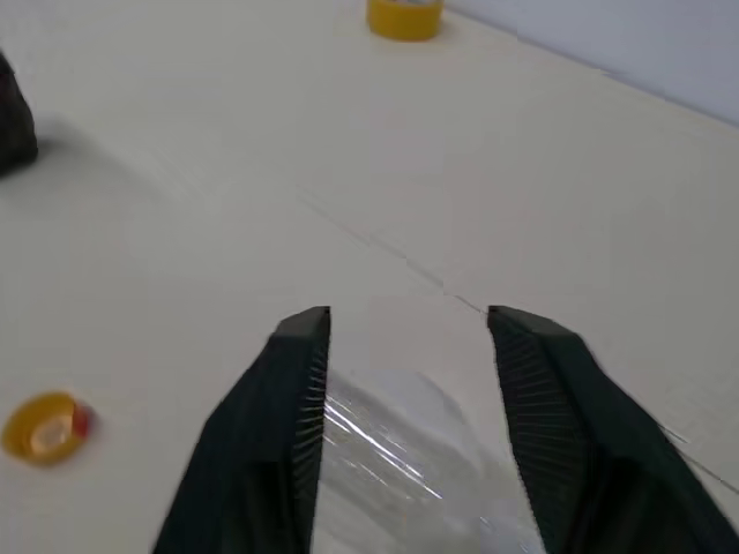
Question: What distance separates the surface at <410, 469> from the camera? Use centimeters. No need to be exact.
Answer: 22 centimeters

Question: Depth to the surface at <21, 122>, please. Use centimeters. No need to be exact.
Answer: 31 centimeters

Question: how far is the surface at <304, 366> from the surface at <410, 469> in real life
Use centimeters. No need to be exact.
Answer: 17 centimeters

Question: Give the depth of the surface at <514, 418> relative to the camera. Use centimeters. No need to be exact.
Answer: 9 centimeters

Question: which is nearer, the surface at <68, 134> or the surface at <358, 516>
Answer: The surface at <358, 516>

